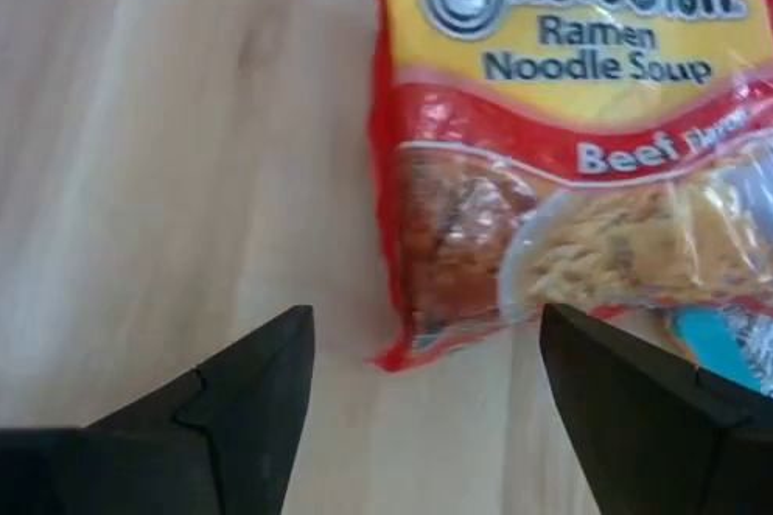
What offset, measured in the gripper's frame, separates the fingertips from the ramen packet?
Answer: 1.6 in to the right, then 1.0 in up, then 1.2 in forward
